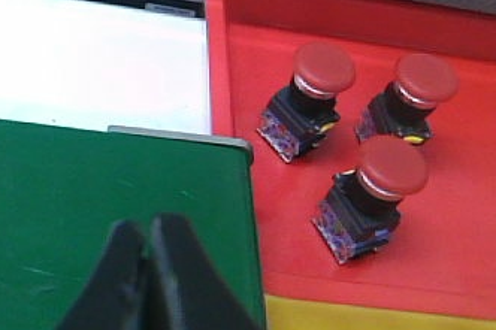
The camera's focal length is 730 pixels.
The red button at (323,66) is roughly 3.6 centimetres across.
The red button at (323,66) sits 43.0 centimetres from the camera.
